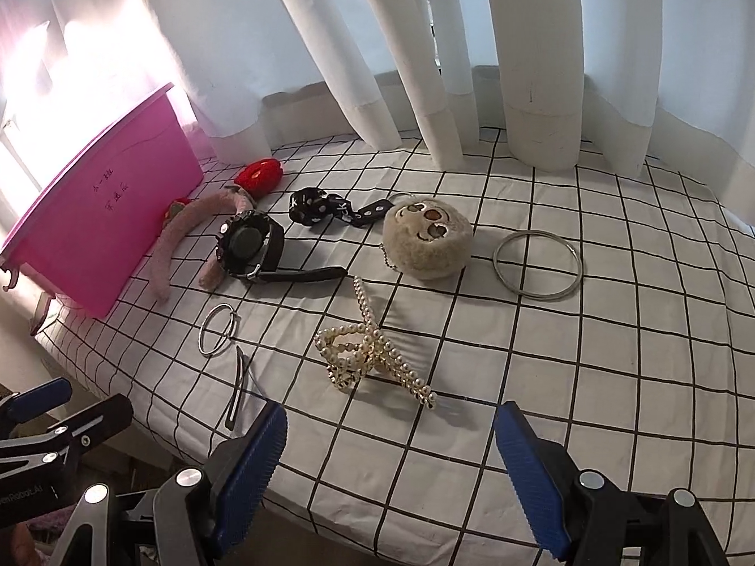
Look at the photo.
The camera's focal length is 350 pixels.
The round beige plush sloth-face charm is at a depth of 24 centimetres.
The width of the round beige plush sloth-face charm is 6 centimetres.
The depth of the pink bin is 32 centimetres.
